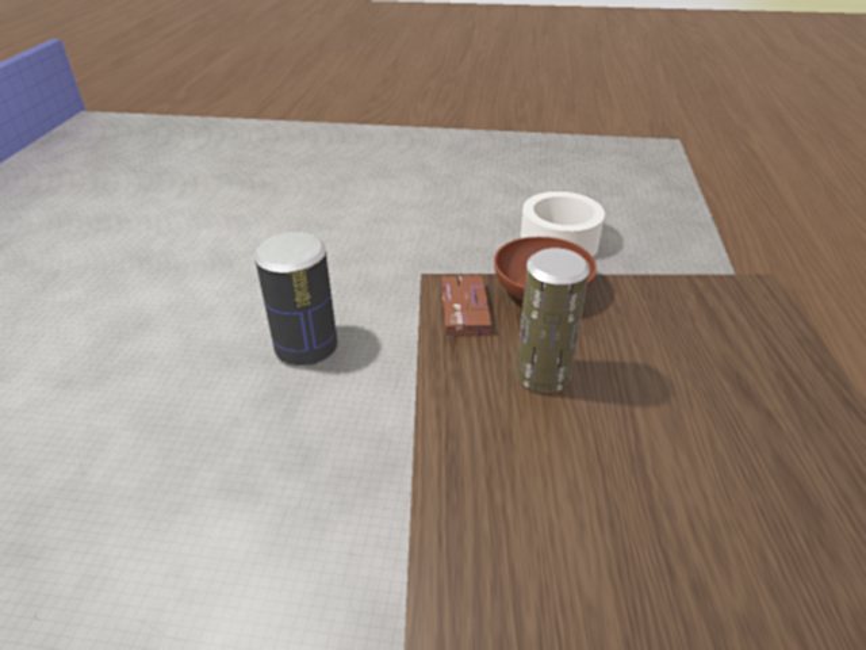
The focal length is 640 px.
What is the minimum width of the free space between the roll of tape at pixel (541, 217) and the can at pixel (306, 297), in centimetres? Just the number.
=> 27.7
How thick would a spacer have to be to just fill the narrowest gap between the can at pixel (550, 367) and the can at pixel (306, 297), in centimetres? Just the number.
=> 18.6
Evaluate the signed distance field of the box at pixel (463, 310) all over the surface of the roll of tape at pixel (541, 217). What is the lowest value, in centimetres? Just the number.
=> 9.3
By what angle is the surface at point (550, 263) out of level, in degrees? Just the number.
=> 0
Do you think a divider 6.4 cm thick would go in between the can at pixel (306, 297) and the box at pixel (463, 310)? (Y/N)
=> Y.
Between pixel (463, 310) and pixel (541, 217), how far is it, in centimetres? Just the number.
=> 22.6
